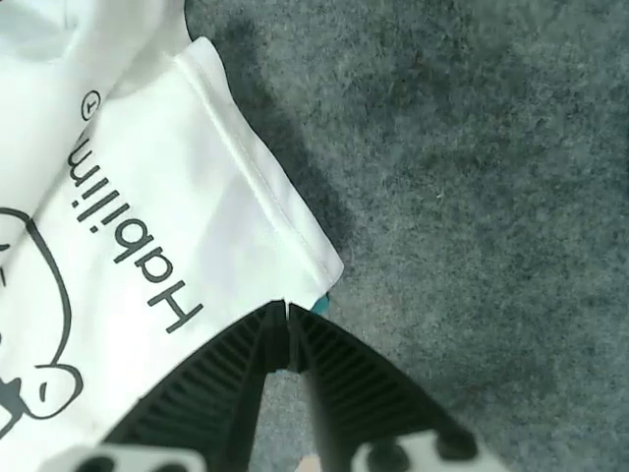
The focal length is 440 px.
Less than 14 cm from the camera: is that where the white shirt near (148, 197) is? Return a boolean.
False
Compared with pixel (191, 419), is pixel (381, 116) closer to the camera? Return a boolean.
False
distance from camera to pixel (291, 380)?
Around 25.0 cm
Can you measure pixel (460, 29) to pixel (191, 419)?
Around 21.1 cm
